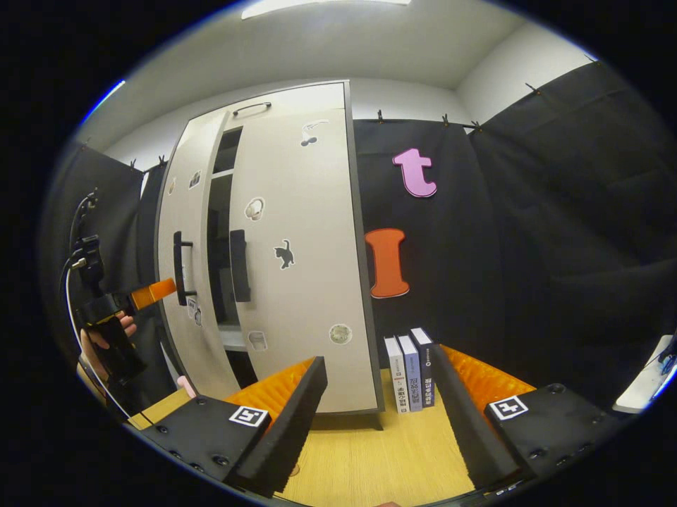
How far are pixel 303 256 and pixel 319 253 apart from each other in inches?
1.20

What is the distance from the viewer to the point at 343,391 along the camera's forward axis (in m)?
0.397

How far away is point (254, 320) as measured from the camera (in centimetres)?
41.4

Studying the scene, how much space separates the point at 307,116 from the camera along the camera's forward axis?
45.2cm

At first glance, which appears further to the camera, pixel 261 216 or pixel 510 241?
pixel 510 241

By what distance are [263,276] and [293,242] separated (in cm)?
9.4

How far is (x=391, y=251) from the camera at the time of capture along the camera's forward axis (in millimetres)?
907

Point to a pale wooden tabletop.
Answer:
[369, 451]

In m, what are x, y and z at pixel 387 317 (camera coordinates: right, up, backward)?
(0.202, -0.307, -0.896)

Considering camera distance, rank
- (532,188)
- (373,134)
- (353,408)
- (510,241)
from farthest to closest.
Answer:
(373,134)
(510,241)
(532,188)
(353,408)

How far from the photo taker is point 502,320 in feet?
2.722

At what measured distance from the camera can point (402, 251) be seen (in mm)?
914

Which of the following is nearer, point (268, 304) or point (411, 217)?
point (268, 304)

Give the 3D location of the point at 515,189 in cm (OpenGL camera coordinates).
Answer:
(80.5, 35.1, -76.2)

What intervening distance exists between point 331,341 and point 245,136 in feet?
1.881

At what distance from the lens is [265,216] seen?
42.8cm

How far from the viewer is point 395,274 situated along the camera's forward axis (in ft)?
2.957

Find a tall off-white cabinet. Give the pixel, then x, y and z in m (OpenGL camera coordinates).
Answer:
(299, 127), at (-0.103, 0.334, -0.448)

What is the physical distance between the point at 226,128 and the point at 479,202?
3.561 feet
